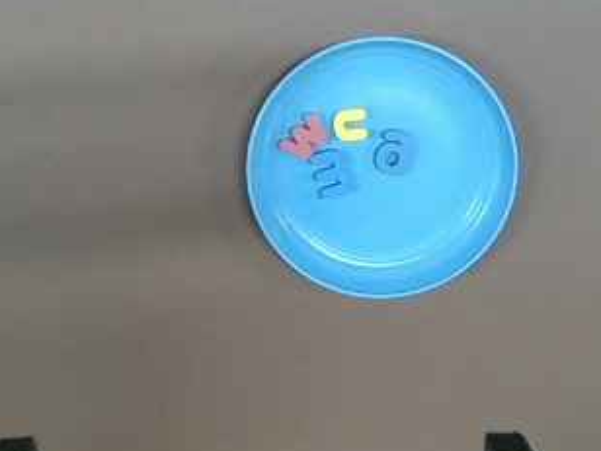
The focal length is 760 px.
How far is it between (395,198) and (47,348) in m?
0.314

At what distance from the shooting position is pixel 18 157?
22.94 inches

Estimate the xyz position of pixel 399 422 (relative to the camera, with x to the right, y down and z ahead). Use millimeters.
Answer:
(83, 165, 646)

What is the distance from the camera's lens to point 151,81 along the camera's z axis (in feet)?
1.831

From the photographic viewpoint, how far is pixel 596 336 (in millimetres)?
610

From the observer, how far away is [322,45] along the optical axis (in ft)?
1.782

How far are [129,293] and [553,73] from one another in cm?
37.0

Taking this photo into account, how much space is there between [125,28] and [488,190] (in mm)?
293

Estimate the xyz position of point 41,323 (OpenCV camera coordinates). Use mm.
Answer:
(-212, 79, 630)

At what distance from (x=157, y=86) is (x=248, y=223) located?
0.413ft

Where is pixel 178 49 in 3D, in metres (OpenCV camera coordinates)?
(-0.089, -0.129, 0.549)

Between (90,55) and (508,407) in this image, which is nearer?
(90,55)

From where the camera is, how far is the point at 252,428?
654 millimetres

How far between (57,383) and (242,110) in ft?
0.936

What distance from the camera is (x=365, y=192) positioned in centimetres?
57.1

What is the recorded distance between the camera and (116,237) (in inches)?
23.69

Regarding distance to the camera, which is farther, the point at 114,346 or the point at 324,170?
the point at 114,346

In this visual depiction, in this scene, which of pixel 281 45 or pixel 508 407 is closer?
pixel 281 45

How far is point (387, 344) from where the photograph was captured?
0.622 meters

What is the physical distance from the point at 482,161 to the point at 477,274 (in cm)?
9.6

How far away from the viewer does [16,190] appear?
1.942 ft
